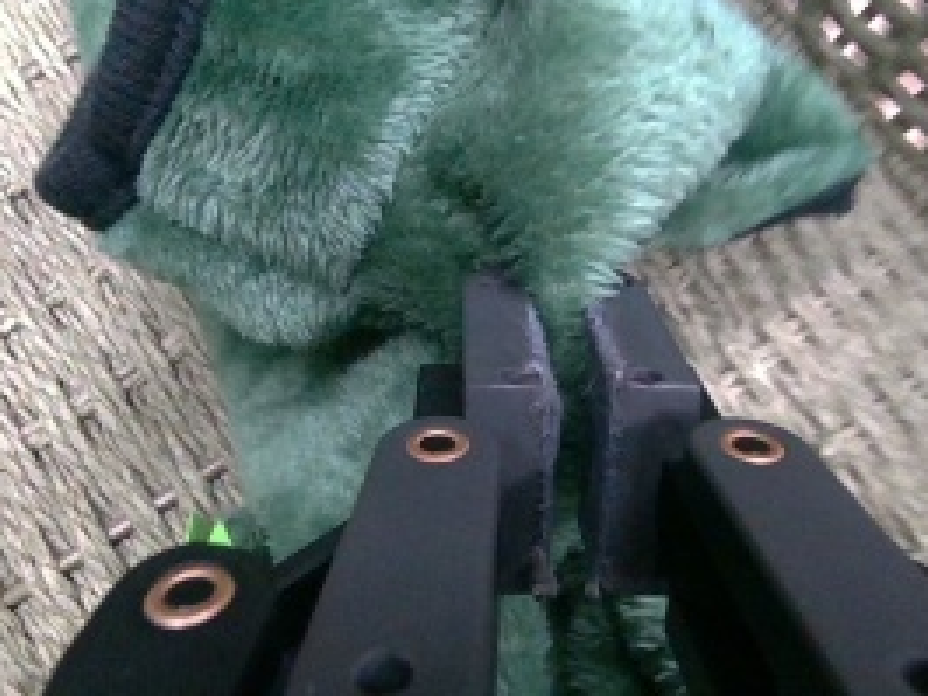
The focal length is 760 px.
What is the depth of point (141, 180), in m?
0.106
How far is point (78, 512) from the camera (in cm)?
15.3
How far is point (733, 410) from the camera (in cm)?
16.7
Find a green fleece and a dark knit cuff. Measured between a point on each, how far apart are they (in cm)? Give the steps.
Green fleece: pixel (439, 103), depth ≈ 10.9 cm
Dark knit cuff: pixel (138, 50), depth ≈ 9.8 cm
Difference in the image plane ≈ 3.9 cm
Depth difference = 10.9 − 9.8 = 1.1 cm
Total distance = √(difference in the image plane² + depth difference²) = √(3.9² + 1.1²) = 4.1 cm
